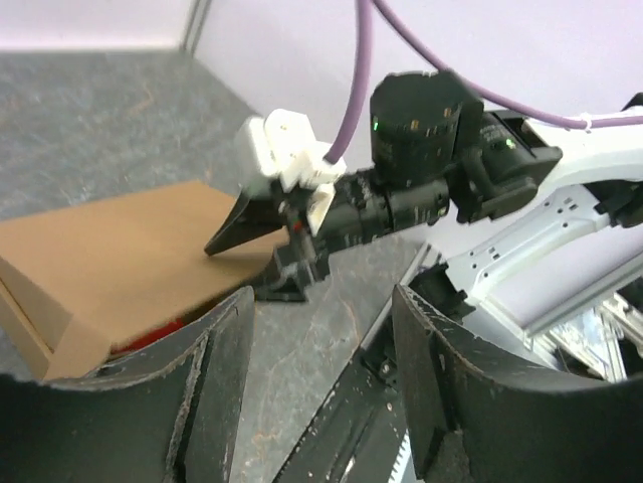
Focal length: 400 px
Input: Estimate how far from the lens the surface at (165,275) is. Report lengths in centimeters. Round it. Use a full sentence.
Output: Relative to the camera, the surface at (165,275) sits at a depth of 33 centimeters.
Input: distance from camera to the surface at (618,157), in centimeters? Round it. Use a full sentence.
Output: The estimated depth of the surface at (618,157) from the camera is 35 centimeters.
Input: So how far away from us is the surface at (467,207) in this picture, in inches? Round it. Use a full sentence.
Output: Seen from the camera, the surface at (467,207) lies at a depth of 12 inches.
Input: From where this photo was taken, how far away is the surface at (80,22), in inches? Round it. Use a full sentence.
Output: Measured from the camera, the surface at (80,22) is 27 inches away.
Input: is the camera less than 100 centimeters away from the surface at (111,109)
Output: Yes
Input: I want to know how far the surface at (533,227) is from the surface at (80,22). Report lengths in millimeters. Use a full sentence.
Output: A string stretched from the surface at (533,227) to the surface at (80,22) would measure 820 millimeters.
